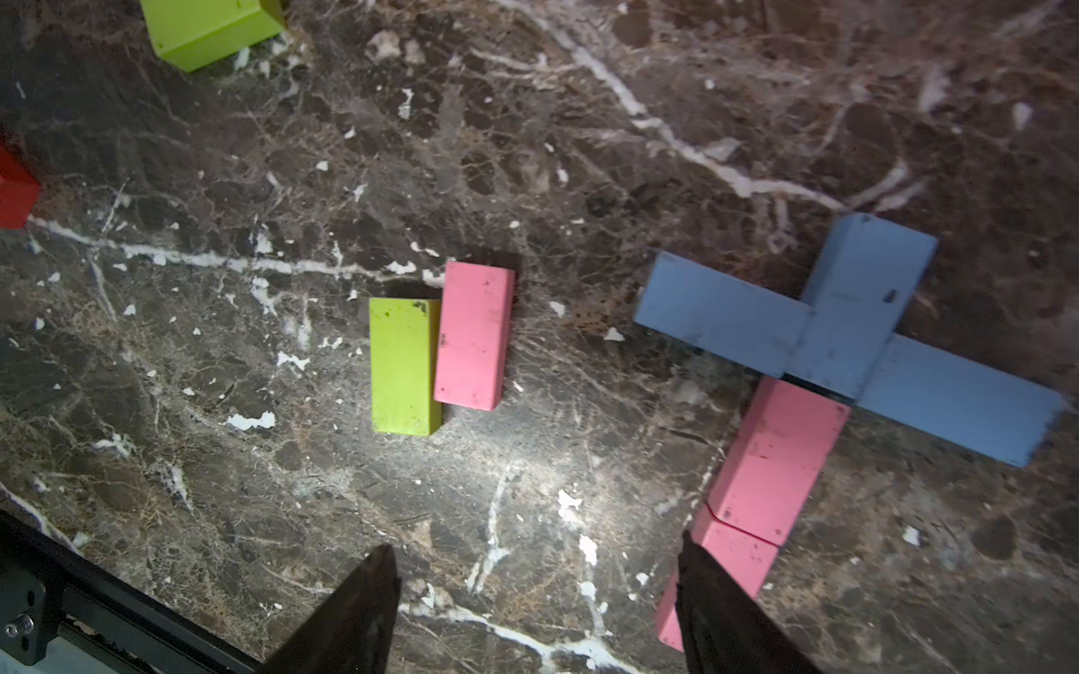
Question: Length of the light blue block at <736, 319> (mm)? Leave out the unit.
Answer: 61

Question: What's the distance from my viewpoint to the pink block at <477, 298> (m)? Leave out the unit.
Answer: 0.165

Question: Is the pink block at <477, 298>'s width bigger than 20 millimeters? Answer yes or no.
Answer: yes

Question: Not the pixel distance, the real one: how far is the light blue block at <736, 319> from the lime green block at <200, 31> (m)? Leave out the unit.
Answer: 0.262

